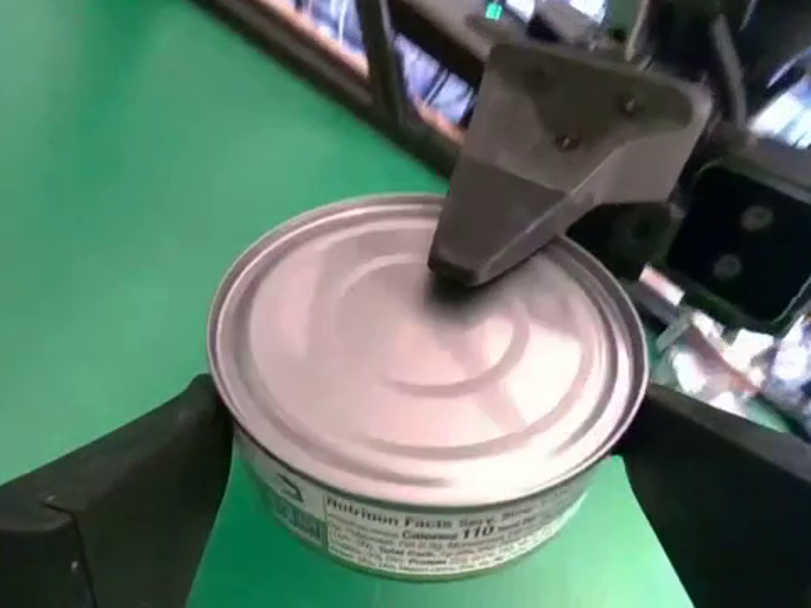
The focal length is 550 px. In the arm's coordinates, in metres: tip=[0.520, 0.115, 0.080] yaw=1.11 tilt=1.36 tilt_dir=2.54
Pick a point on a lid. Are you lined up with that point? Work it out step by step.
Lid: at (369, 338)
Going straight down, the gripper lands at: (428, 398)
Gap right in the picture ≈ -0.018 m
Gap up in the picture ≈ 0.000 m
Picture right, in the arm's axes = (cos(yaw), sin(yaw)) = (cos(1.11), sin(1.11)) = (0.445, 0.896)
Picture up, in the arm's axes = (-sin(yaw), cos(yaw)) = (-0.896, 0.445)
Move = gap right · picture right + gap up · picture up = -0.018 · (0.445, 0.896) + 0.000 · (-0.896, 0.445) = (-0.008, -0.016) m
Goal = tip + move = (0.520, 0.115) + (-0.008, -0.016) = (0.512, 0.099) m
Distance to move = √((-0.008)² + (-0.016)²) = 0.018 m
Lined up (within 0.02 m)? 0.018 < 0.02, so yes
